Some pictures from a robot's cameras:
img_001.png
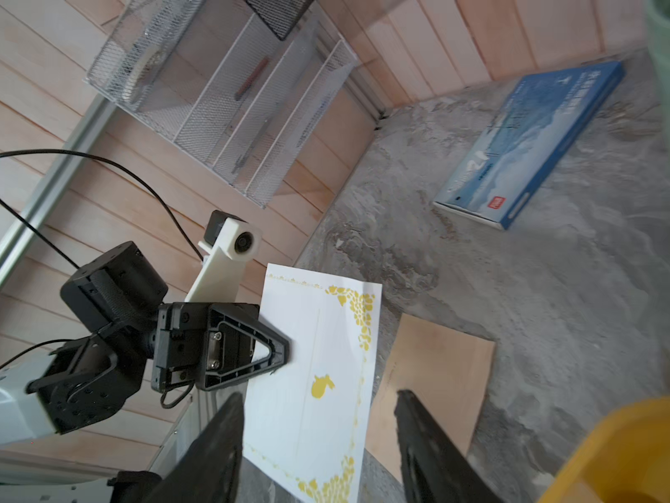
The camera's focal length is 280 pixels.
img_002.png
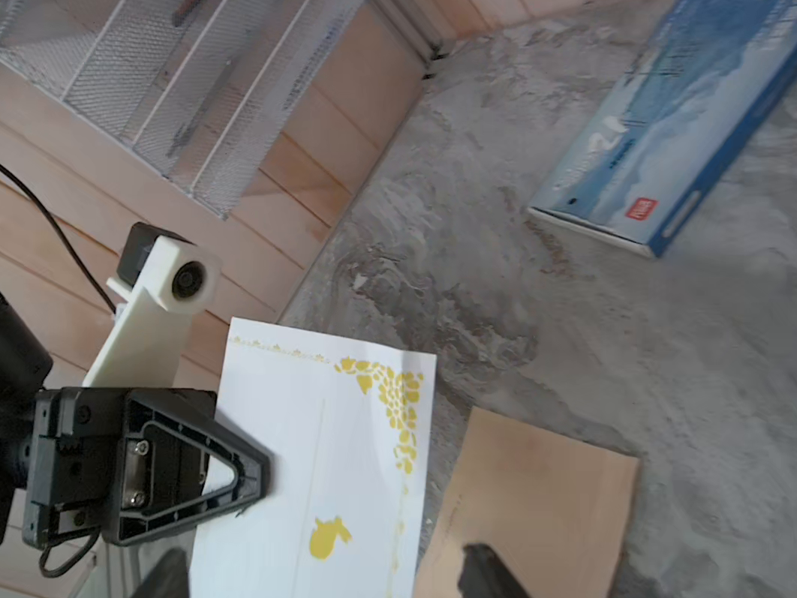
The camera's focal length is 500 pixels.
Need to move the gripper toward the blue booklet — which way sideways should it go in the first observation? Right
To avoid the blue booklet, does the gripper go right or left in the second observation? Left
